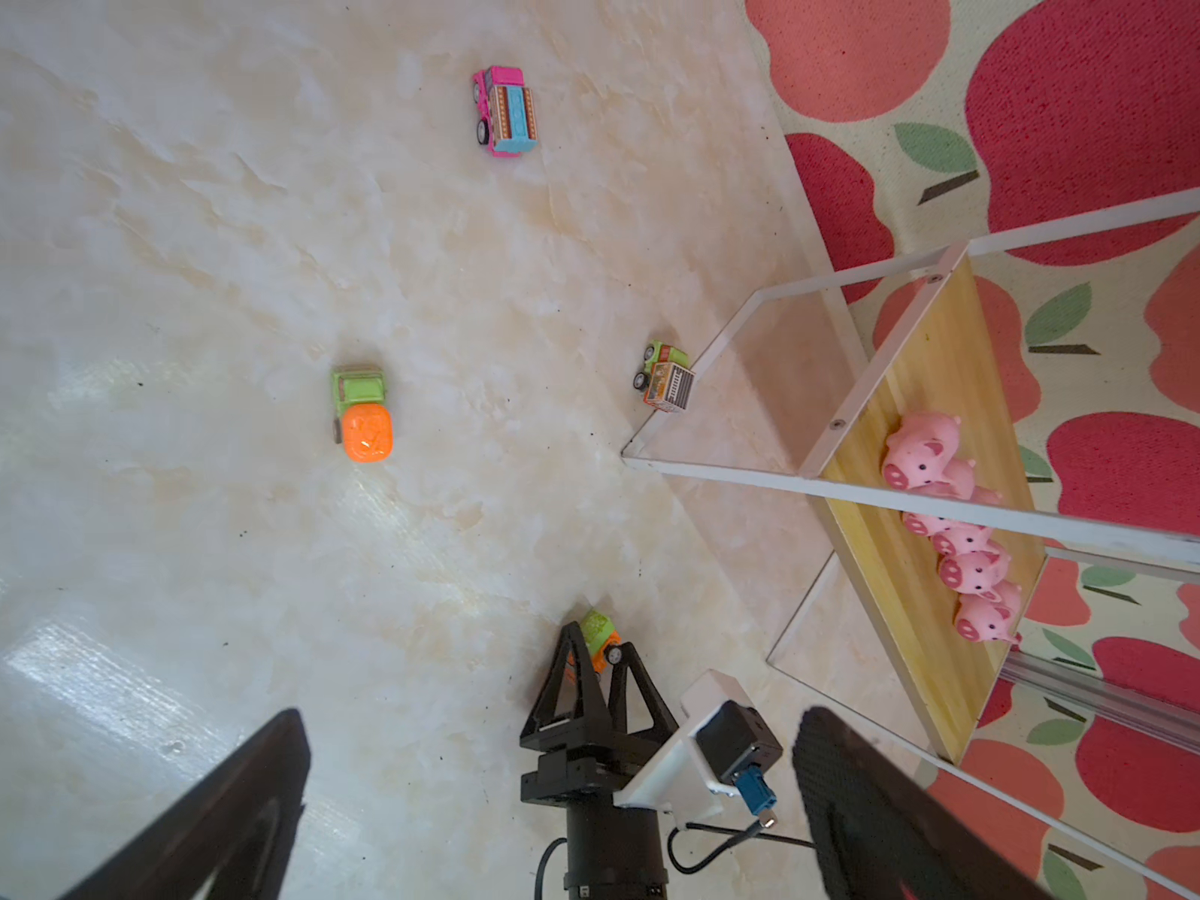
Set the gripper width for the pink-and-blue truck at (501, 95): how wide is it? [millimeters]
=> 34mm
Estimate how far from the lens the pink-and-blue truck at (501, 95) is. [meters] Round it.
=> 0.30m
